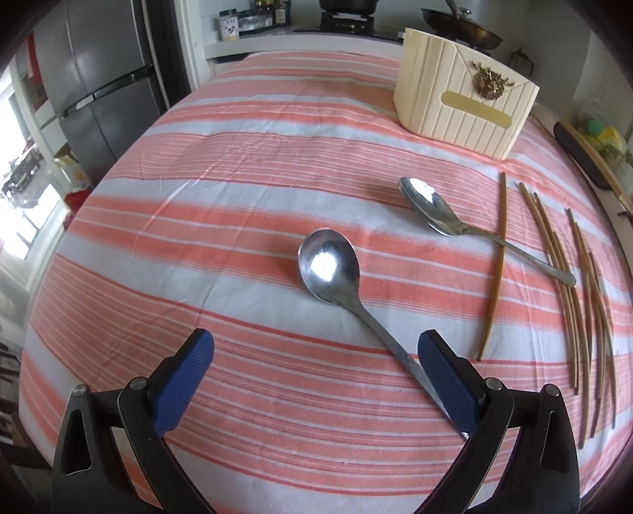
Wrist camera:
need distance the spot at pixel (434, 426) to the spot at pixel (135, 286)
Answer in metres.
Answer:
~0.21 m.
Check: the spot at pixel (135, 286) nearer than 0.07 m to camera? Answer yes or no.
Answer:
No.
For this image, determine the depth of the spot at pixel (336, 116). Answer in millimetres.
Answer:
~246 mm.
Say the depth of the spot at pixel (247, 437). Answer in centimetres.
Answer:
~10 cm.
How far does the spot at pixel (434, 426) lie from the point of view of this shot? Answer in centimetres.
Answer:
~10 cm.
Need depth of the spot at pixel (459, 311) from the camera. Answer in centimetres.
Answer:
~13 cm.
